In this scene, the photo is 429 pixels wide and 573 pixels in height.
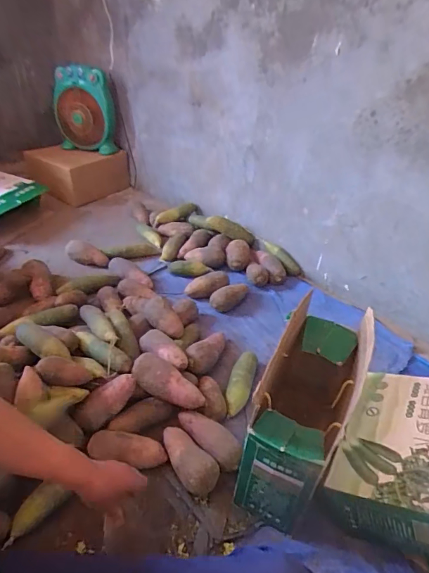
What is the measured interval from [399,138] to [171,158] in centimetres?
82.7

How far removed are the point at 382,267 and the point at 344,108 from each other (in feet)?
1.617

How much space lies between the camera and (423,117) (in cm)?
102.9

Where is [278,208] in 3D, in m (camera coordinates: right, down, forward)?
(0.227, -0.280, 1.419)

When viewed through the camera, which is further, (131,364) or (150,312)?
(150,312)

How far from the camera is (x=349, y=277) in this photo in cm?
133.8

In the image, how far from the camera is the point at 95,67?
1397 mm

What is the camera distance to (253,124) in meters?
1.339

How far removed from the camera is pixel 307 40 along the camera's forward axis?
1.078 metres

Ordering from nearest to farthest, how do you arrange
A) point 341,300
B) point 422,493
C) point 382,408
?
1. point 422,493
2. point 382,408
3. point 341,300

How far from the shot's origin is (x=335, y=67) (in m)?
1.081

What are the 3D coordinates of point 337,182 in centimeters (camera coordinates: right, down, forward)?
(38.8, -32.6, 125.2)

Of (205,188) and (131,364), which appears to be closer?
(131,364)

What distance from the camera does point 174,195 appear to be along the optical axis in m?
1.682

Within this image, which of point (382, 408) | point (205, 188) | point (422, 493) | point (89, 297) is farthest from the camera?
point (205, 188)

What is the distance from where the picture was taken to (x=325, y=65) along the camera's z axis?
1092 millimetres

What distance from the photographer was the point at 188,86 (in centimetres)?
130.5

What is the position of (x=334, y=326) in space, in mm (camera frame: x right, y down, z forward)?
(271, 90, 900)

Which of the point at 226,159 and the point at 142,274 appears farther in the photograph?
the point at 226,159

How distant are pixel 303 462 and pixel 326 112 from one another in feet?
3.194

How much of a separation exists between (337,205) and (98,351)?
2.809 feet

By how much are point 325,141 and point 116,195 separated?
3.082 feet

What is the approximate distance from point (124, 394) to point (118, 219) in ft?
2.810
